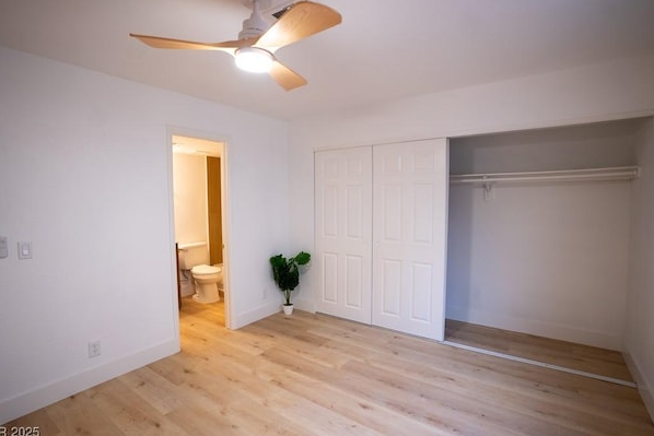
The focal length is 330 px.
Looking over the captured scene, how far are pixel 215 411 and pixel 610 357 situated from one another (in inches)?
136

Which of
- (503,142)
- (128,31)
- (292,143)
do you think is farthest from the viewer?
(292,143)

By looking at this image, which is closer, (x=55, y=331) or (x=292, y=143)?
(x=55, y=331)

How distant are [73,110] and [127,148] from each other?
1.42 feet

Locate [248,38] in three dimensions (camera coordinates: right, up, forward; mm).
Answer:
(-369, 848, 1538)

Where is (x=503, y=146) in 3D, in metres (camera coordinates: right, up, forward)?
(1.95, 0.79, 3.61)

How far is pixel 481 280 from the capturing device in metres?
3.79

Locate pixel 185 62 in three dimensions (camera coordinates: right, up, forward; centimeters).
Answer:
(-105, 115, 242)

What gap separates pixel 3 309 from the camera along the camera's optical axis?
87.4 inches

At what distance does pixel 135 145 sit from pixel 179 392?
6.73 ft

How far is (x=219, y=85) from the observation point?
293 centimetres

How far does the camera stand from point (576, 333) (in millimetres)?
3315

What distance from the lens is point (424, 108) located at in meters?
3.28

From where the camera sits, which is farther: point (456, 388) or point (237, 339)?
point (237, 339)

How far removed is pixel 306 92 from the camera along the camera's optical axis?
3138 mm

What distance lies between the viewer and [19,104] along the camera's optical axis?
87.7 inches

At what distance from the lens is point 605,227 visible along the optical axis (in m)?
3.13

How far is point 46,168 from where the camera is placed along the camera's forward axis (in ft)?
7.76

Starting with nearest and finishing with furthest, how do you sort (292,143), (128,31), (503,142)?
(128,31) → (503,142) → (292,143)

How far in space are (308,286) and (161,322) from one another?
1.80 meters

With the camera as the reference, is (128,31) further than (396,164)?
No

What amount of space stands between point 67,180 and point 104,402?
166 cm

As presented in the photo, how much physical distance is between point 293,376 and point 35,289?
6.61 ft
